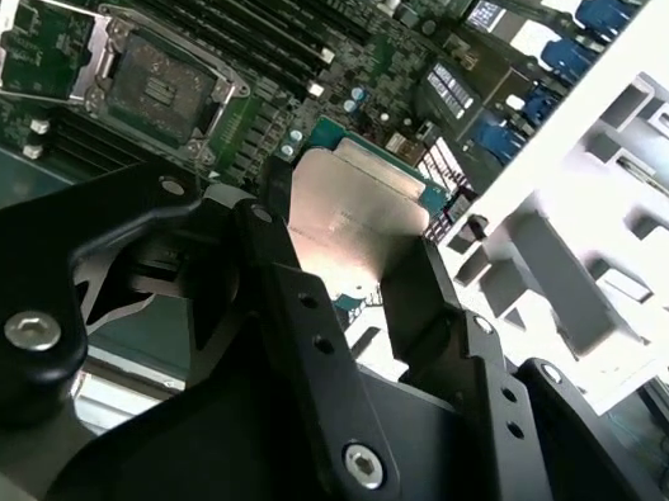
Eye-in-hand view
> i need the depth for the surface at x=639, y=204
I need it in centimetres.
Close to 40.4 cm.
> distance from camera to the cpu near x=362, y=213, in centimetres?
That's 14.7 cm.
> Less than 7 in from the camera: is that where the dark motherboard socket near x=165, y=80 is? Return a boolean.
False
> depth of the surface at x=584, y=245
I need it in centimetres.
Somewhere near 42.3 cm.
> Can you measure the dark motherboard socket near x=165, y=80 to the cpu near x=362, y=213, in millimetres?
Looks like 233 mm.
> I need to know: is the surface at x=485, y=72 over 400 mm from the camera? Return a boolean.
False
